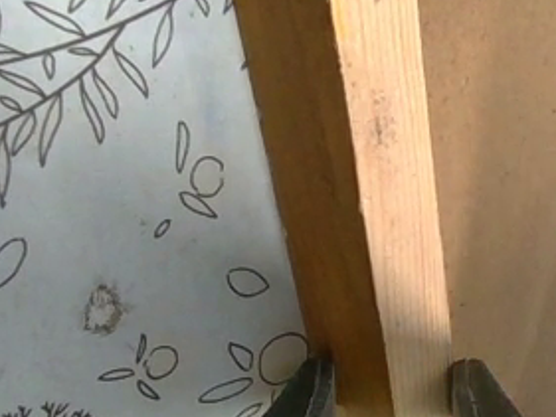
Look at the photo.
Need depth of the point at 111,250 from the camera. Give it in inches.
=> Approx. 4.7 in
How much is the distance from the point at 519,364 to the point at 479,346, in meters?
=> Approx. 0.019 m
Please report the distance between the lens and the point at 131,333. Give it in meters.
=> Approx. 0.125 m
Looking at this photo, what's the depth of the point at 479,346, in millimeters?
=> Approx. 169 mm
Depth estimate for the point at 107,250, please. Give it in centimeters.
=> Approx. 11.9 cm
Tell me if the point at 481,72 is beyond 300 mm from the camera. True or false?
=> False
